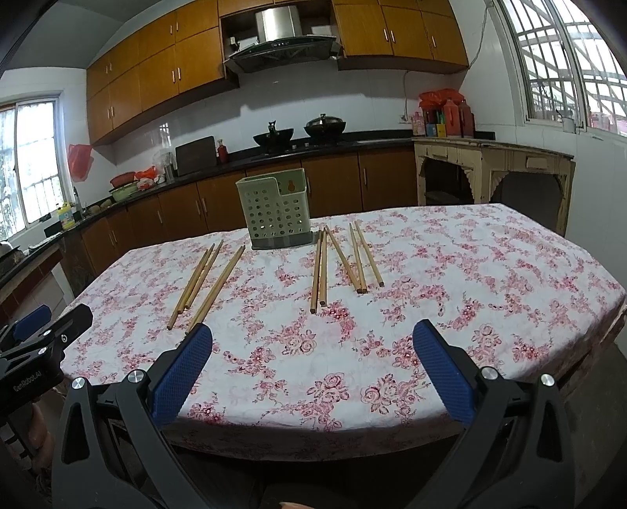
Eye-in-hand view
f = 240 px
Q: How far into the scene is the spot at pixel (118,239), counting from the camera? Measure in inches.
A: It's roughly 58in from the lens.
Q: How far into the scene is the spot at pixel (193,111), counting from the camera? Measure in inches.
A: It's roughly 70in from the lens.
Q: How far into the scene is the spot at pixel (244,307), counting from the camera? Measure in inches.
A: It's roughly 13in from the lens.
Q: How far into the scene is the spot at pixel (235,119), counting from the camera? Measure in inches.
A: It's roughly 72in from the lens.
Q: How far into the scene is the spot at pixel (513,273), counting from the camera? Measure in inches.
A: It's roughly 11in from the lens.
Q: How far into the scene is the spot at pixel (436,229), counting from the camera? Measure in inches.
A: It's roughly 18in from the lens.
